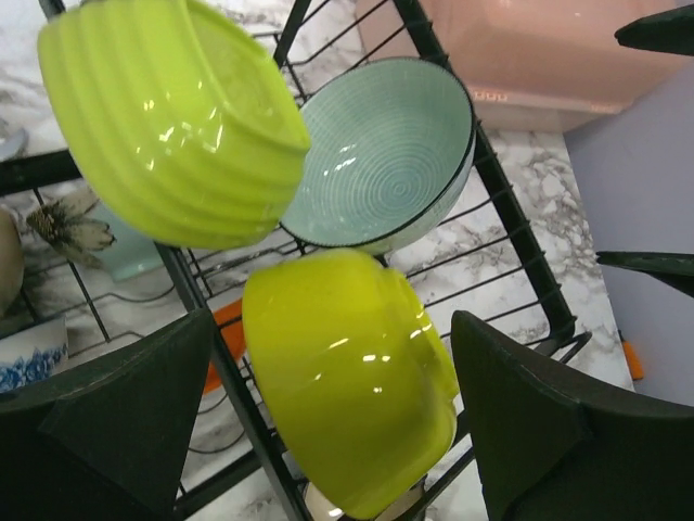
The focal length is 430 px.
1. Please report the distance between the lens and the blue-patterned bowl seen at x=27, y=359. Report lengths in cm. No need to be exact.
25 centimetres
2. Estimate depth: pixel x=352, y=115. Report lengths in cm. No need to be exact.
23 centimetres
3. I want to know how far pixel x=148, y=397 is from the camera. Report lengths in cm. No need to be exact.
10 centimetres
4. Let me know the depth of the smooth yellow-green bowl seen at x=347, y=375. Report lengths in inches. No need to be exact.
6 inches
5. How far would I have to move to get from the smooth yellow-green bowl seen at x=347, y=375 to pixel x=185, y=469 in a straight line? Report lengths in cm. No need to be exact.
29 centimetres
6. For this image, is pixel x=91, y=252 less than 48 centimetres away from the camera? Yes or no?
yes
